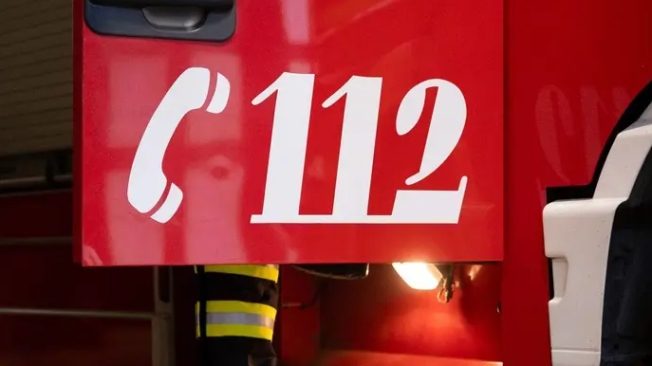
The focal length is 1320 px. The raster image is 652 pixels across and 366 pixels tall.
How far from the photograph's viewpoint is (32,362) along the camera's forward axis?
4984 millimetres

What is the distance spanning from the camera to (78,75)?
9.93 ft

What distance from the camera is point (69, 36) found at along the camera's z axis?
15.5 feet

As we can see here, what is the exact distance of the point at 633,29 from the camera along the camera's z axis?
10.3ft

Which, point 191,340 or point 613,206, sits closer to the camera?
point 613,206

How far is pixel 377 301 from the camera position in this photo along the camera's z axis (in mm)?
4209

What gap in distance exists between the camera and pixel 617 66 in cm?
317

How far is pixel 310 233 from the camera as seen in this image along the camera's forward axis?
3282 mm

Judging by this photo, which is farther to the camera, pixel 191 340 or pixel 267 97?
pixel 191 340

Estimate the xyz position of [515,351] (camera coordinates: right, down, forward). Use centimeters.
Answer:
(49, 44, 338)

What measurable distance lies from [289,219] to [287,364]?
1.22m

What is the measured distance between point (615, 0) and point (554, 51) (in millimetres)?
231

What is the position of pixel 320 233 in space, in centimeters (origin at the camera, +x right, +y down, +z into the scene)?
(-1, 13, 329)

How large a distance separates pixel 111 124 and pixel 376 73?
0.71 meters

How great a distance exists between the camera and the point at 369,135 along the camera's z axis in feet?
10.9

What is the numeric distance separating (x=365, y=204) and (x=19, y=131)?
6.86 ft

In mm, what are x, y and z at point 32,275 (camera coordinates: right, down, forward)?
(-1095, 347, 4979)

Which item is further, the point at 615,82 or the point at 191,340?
the point at 191,340

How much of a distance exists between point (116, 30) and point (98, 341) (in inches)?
76.0

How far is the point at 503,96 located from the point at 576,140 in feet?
0.93

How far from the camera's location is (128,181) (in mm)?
3067
